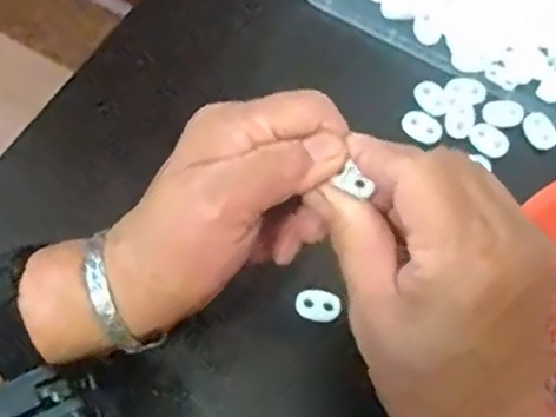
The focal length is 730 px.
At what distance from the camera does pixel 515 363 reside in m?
0.25

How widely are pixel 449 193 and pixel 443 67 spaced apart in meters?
0.20

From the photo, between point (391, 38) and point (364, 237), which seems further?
point (391, 38)

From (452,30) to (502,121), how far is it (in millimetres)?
62

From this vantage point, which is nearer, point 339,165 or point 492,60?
point 339,165

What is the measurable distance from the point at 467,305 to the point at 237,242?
0.280 feet

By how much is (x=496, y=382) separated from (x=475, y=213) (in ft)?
0.19

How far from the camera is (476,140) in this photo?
1.367 feet

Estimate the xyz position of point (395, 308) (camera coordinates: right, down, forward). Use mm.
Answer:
(41, 35, 262)

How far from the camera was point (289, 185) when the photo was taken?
10.99 inches

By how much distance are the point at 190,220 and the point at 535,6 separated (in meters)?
0.28

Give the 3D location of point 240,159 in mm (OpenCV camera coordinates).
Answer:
(-14, -18, 275)

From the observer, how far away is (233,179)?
27.0cm

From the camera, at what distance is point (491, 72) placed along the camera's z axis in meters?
0.43

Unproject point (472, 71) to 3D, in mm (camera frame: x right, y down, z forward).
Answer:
(112, -79, 430)

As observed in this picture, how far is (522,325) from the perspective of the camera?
24.8 cm

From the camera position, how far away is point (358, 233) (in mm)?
279

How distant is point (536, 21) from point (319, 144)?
0.22 m

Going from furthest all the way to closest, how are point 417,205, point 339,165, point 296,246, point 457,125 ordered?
1. point 457,125
2. point 296,246
3. point 339,165
4. point 417,205

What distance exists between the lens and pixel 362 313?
0.27 meters

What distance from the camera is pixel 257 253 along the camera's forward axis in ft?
1.08

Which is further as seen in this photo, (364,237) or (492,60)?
(492,60)

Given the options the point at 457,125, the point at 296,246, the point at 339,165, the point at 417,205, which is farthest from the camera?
the point at 457,125
